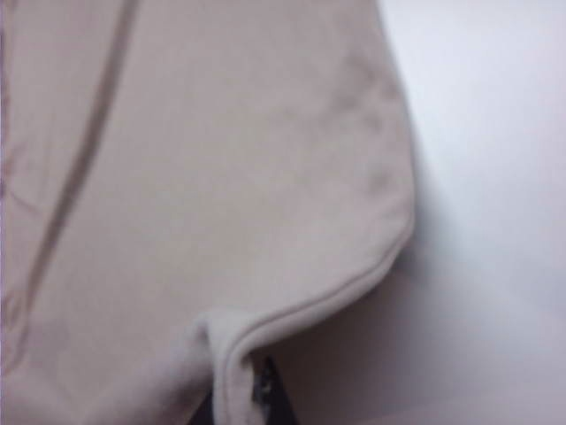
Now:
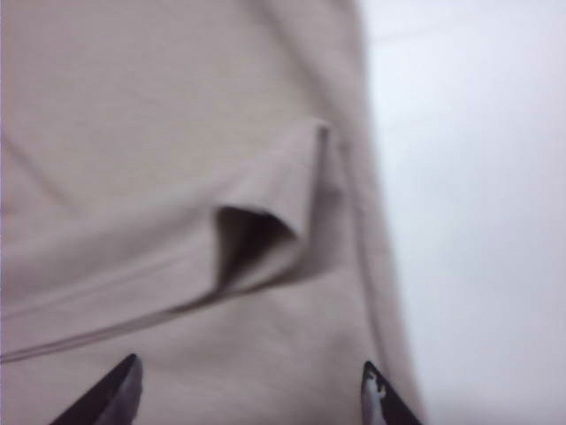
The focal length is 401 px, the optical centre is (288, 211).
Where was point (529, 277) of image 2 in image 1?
out of view
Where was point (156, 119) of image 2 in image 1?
out of view
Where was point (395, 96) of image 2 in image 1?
out of view
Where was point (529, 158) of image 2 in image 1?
out of view
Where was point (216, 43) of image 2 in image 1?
out of view
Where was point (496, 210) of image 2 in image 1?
out of view
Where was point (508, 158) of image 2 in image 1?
out of view
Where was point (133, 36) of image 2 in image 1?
out of view
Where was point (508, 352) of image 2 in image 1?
out of view
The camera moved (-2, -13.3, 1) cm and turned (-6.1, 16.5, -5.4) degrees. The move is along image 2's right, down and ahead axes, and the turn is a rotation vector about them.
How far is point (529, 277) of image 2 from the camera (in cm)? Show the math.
Same point in image 1: out of view, so can't triangulate
Estimated depth ≈ 12.6 cm
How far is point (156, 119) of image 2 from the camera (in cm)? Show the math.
Same point in image 1: out of view, so can't triangulate
Estimated depth ≈ 19.0 cm
